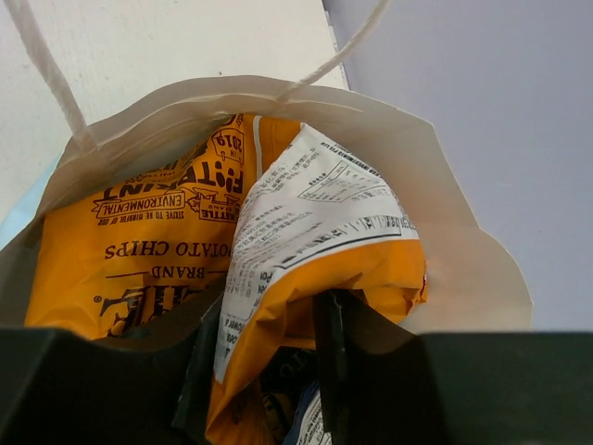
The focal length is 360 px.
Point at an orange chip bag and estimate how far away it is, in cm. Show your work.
Location: (321, 226)
Opposite edges: (211, 397), (386, 184)
Apparent size = sqrt((386 - 211)**2 + (397 - 184)**2) = 276 px
True size ~ 8.0 cm
Distance = focal length * true size / apparent size = 360 * 8.0 / 276 = 10.4 cm
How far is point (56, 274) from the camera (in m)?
0.114
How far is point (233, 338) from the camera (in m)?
0.090
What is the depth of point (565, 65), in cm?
27.9
